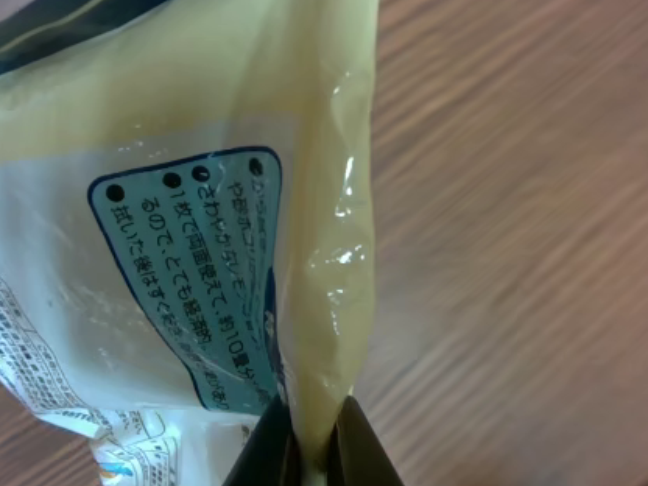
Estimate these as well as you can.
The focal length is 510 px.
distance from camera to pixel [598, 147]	25 centimeters
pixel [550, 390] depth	28 centimeters
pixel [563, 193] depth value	25 centimeters
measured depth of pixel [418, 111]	22 centimeters
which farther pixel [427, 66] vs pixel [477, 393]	pixel [477, 393]
